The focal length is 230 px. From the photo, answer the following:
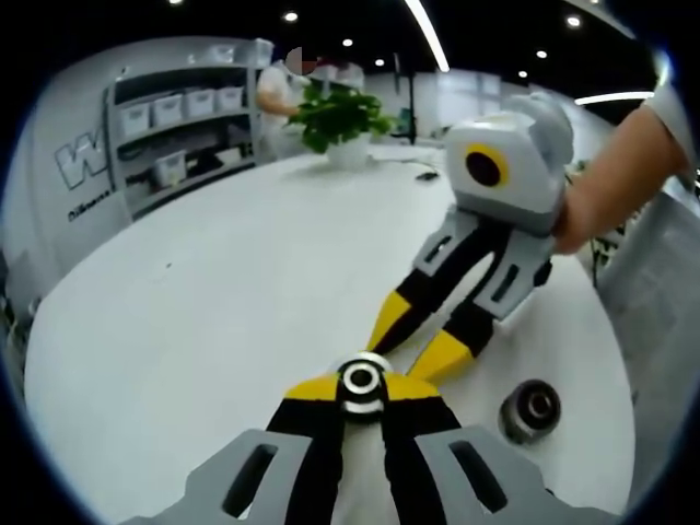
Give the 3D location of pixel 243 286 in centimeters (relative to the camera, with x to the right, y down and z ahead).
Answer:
(-12.1, 1.7, 22.6)

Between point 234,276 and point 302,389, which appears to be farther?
point 234,276

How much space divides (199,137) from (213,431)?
2.738 m

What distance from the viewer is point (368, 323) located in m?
0.182

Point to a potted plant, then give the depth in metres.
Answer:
(334, 115), 0.592 metres

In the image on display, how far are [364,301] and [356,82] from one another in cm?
473.7

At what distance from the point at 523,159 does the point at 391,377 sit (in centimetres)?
12.7

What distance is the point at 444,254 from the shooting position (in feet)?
0.493

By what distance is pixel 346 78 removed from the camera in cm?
307.5

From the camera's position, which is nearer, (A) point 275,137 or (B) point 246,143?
(A) point 275,137

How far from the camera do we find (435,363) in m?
0.113

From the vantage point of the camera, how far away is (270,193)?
21.14 inches

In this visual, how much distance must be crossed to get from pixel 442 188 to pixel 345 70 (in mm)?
4212

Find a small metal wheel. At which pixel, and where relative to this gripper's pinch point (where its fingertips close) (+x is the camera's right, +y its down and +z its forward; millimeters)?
[361, 381], offset (-1, 6, 9)

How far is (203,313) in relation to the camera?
191mm

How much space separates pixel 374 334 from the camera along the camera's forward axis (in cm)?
14.9

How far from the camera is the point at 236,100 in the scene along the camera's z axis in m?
1.532

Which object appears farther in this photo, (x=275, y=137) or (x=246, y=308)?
(x=275, y=137)

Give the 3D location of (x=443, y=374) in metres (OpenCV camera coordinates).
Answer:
(0.048, 0.058, 0.114)
